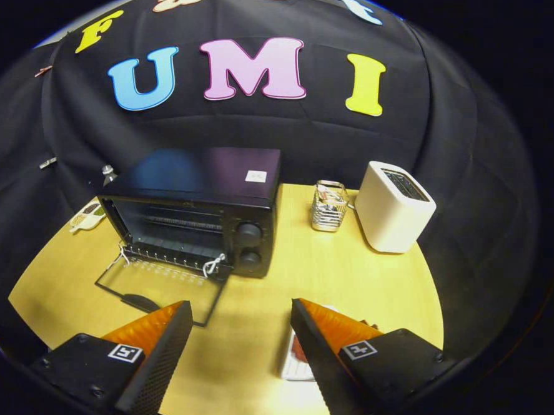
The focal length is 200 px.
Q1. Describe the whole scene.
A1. A light yellowish tabletop holds a black toaster oven with its door open, a shiny metallic-looking item and a white toaster to its right. Behind them hangs a black cloth decorated with colourful letters, including a blue U, a pink M and a yellow I. Two dark gripper fingers with orange inner parts and square printed markers reach in from the bottom, with a partly hidden white item holding something red by the right one.

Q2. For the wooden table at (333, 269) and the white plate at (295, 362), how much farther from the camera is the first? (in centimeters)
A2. 19.0 cm.

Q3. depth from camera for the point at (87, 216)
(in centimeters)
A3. 48.3 cm.

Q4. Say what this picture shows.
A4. A wide-angle view of a tabletop with a black toaster oven whose door is open, a white toaster and a few smaller items, in front of a black cloth with colourful letters on it.

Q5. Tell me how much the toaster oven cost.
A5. The photo can't show what the toaster oven cost, so I can't tell.

